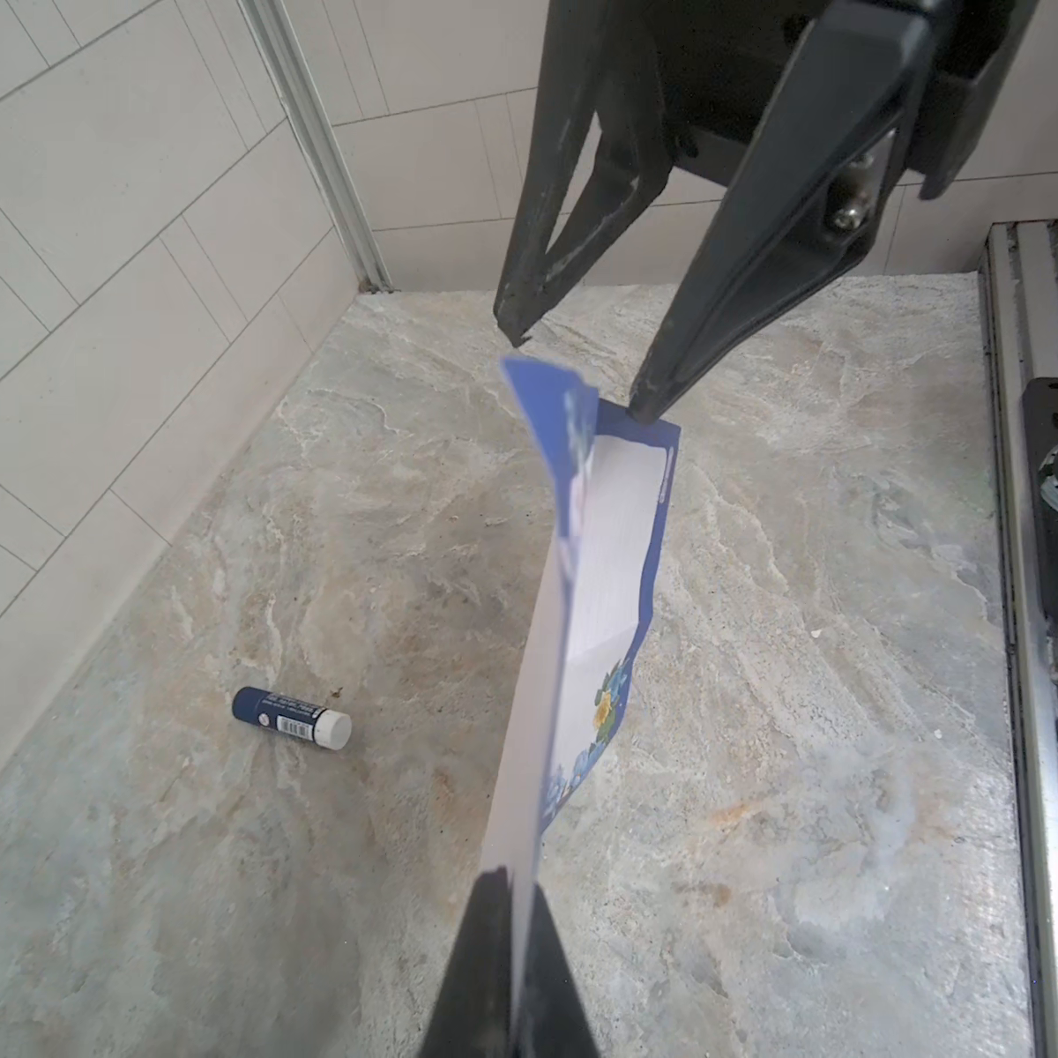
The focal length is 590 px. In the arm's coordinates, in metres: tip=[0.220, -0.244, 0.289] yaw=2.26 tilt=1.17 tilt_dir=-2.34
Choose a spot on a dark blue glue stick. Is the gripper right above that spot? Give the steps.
Dark blue glue stick: at (294, 718)
Spot straight below the gripper: (642, 1029)
Error right in the image ≈ -0.222 m
Error up in the image ≈ 0.178 m
Image right, in the arm's axes = (cos(yaw), sin(yaw)) = (cos(2.26), sin(2.26)) = (-0.636, 0.772)
Image up, in the arm's axes = (-sin(yaw), cos(yaw)) = (-0.772, -0.636)
Move = error right × image right + error up × image up = -0.222 × (-0.636, 0.772) + 0.178 × (-0.772, -0.636) = (0.004, -0.285) m
Goal = tip + move = (0.220, -0.244) + (0.004, -0.285) = (0.224, -0.529) m
Distance to move = √(0.004² + (-0.285)²) = 0.285 m
Lined up (within 0.02 m)? 0.285 ≥ 0.02, so no
